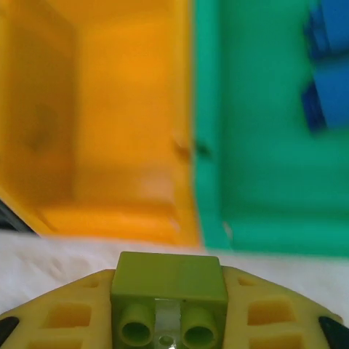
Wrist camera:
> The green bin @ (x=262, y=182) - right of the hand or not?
Yes.
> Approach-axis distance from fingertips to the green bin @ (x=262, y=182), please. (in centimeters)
10.2
